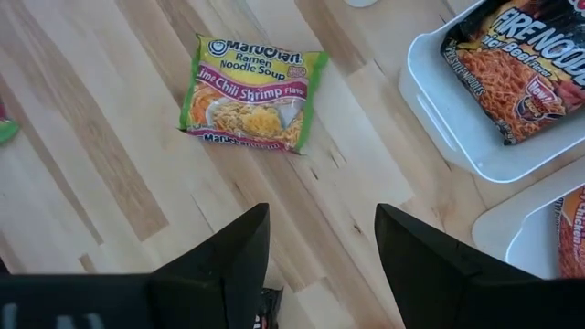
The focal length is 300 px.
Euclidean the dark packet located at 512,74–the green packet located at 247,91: 242 mm
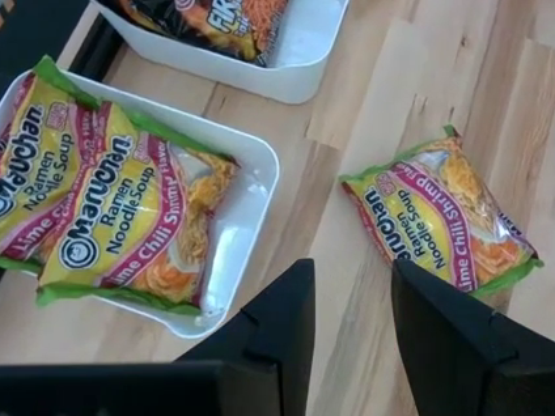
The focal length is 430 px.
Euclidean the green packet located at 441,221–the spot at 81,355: 300 mm
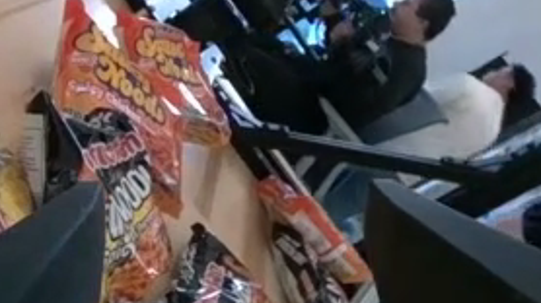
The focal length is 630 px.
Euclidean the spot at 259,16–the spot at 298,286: 305 mm
